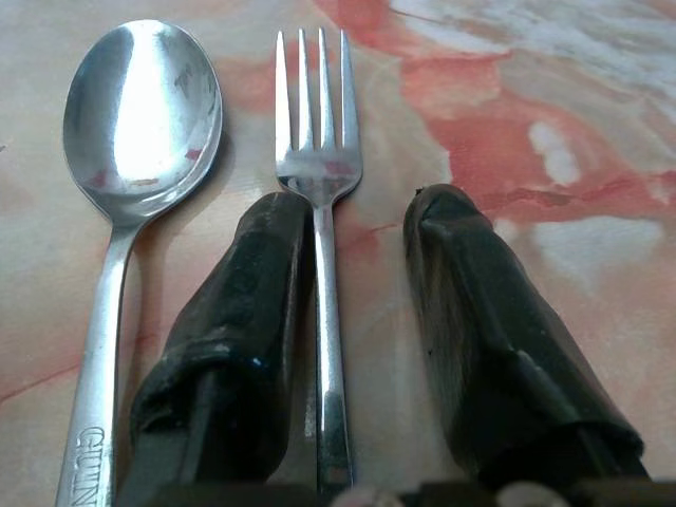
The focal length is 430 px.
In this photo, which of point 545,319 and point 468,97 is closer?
point 545,319

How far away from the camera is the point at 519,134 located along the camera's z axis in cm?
12.6

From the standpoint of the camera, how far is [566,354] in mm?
62

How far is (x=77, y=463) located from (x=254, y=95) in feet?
0.334

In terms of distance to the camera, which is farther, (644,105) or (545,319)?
(644,105)

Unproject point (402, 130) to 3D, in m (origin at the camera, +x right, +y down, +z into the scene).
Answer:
(0.019, -0.034, 0.125)

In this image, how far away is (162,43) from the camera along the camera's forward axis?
11.1cm

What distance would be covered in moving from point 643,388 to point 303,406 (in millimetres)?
70

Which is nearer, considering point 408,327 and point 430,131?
point 408,327

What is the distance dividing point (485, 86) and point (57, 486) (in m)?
0.148

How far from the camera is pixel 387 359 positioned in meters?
0.086

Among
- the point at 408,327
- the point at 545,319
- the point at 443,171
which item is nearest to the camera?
the point at 545,319

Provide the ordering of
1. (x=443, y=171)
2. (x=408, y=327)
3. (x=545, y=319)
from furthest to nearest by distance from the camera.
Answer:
(x=443, y=171) > (x=408, y=327) > (x=545, y=319)

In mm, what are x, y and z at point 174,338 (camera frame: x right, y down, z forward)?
(-26, 15, 69)

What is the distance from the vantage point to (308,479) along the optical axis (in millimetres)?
81

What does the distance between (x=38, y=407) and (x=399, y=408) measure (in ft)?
0.221

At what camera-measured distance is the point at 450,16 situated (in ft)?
0.527

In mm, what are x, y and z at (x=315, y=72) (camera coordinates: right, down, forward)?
(-7, -56, 136)

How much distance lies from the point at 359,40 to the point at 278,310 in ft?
0.376

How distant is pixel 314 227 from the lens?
0.353 ft

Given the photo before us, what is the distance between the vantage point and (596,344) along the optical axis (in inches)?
3.60

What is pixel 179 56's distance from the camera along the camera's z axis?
112 millimetres

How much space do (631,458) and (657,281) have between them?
5.9 cm
